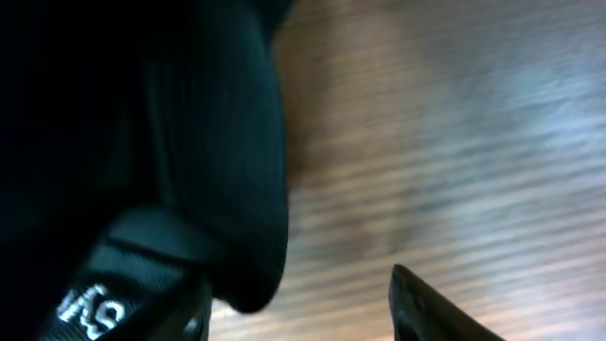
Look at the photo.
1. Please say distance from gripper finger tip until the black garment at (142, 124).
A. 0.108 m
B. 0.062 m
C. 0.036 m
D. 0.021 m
B.
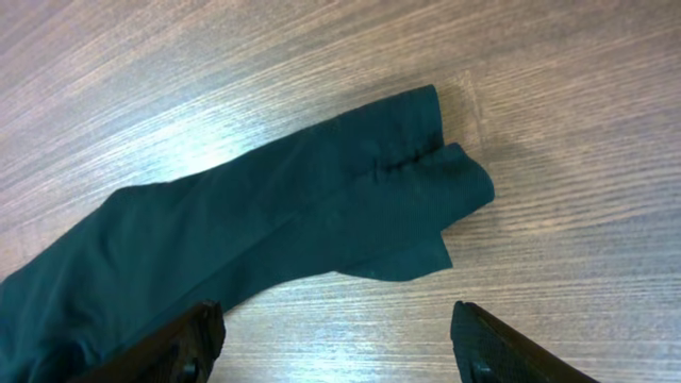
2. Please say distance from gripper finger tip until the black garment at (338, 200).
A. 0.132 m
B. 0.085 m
A.
